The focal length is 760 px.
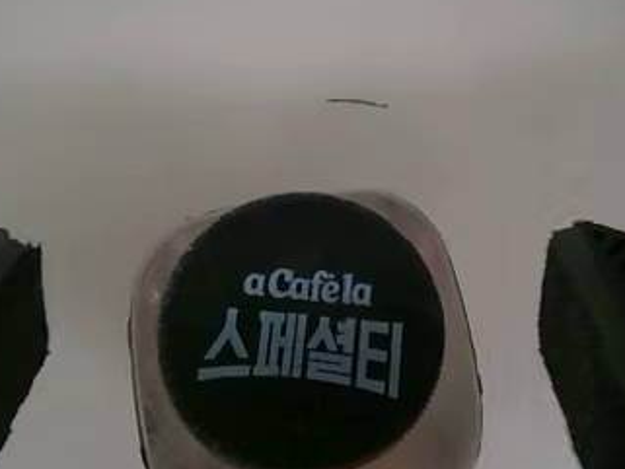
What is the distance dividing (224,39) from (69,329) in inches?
4.76

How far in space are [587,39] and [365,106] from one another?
0.093 m

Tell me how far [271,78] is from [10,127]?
0.098m

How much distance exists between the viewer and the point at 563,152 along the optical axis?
28.1 centimetres

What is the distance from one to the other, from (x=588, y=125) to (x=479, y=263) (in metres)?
0.070

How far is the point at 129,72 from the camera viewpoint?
0.288 m

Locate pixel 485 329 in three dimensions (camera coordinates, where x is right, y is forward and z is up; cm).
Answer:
(6.1, 26.6, -3.3)

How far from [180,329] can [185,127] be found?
18.9 centimetres

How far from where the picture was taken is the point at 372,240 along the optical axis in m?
0.107

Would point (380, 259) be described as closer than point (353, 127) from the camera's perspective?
Yes

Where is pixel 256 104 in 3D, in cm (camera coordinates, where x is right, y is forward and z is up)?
(-2.1, 28.5, 4.9)

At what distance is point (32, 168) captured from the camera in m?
0.279

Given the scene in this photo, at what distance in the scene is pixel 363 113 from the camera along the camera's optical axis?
28.4 cm

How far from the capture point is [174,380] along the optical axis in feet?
0.333

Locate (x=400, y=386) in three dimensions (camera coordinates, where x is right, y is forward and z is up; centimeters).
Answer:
(1.2, 10.0, -2.0)

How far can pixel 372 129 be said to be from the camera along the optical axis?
28.3 centimetres

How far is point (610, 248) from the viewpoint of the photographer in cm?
10.8

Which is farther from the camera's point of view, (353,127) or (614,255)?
(353,127)

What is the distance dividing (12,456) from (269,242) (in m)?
0.190

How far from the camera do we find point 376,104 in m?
0.285

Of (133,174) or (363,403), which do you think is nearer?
(363,403)
